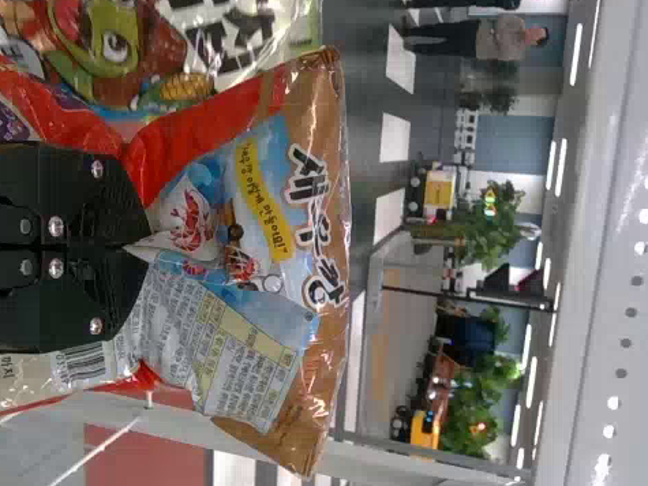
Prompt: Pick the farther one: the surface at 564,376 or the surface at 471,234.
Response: The surface at 471,234.

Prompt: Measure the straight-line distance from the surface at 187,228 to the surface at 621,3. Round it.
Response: Approx. 22 centimeters.

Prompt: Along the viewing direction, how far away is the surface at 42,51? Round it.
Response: Approx. 26 centimeters.

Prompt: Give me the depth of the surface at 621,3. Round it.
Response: Approx. 24 centimeters.

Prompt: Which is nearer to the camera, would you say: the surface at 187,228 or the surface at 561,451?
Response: The surface at 187,228.

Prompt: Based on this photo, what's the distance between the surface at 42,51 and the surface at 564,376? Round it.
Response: Approx. 30 centimeters.

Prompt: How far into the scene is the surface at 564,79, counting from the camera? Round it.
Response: Approx. 706 centimeters.

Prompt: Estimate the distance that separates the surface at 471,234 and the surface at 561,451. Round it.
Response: Approx. 767 centimeters.

